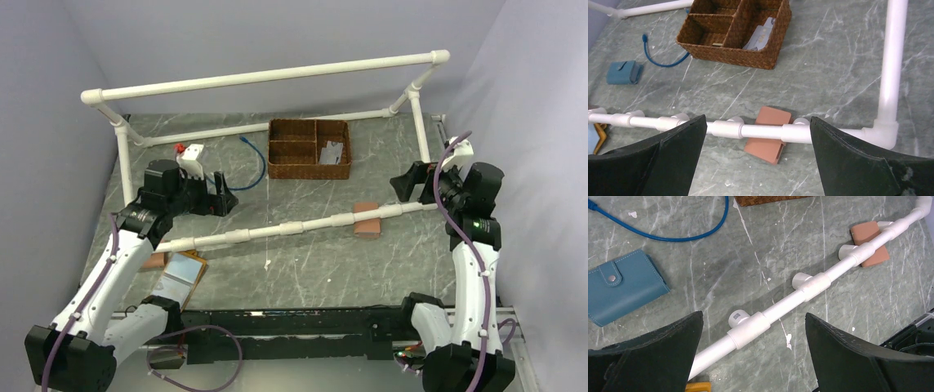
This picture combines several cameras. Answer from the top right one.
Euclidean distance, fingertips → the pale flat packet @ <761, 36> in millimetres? 373
